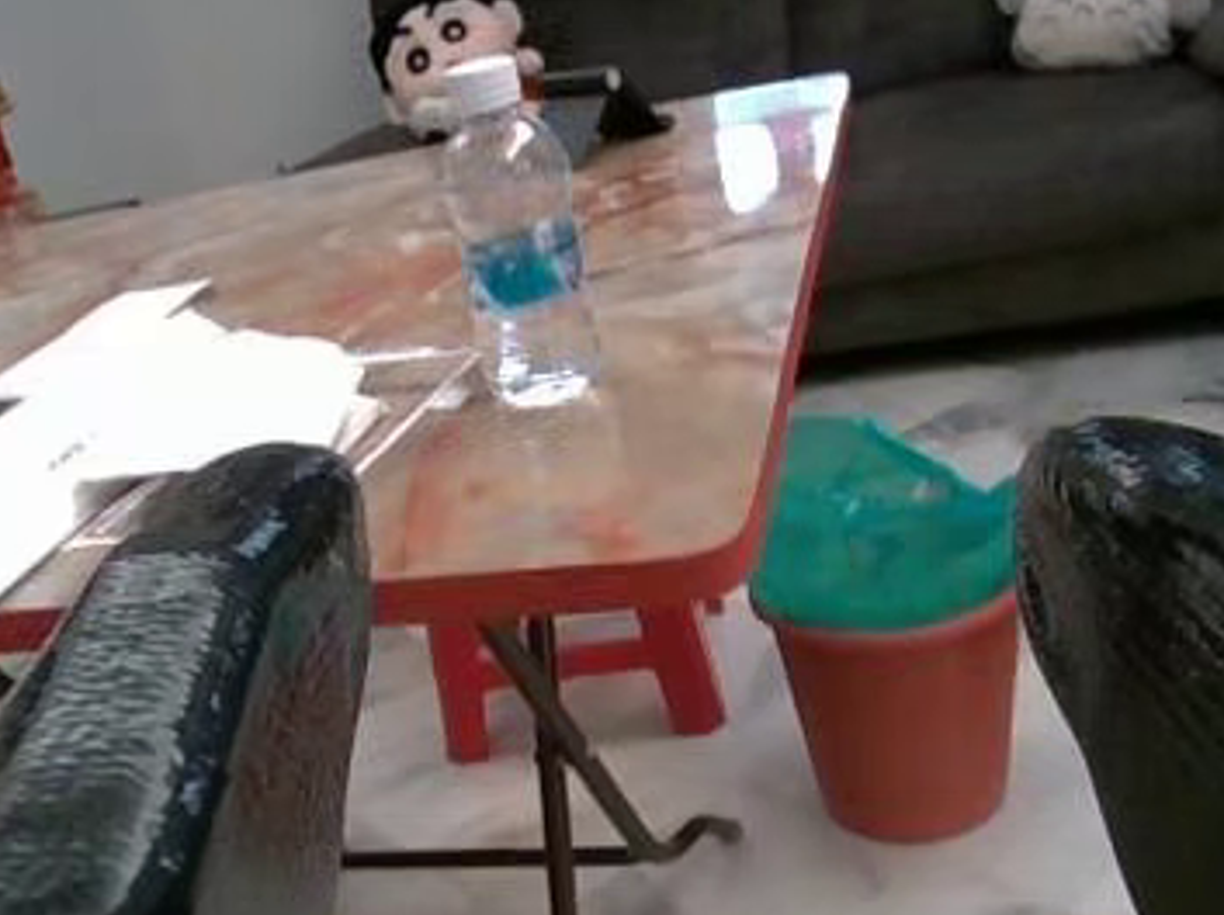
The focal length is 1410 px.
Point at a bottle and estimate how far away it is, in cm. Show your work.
Position in the image: (507, 171)
Edge pixels: (487, 57), (545, 402)
Span in pixels = √((545 − 487)² + (402 − 57)²) = 350 px
Actual span ≈ 13.3 cm
Distance = focal length × actual span / span in pixels = 1410 × 13.3 / 350 = 53.6 cm
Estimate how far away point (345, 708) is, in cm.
8.7
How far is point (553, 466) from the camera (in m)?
0.513
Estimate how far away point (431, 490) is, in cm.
51.6
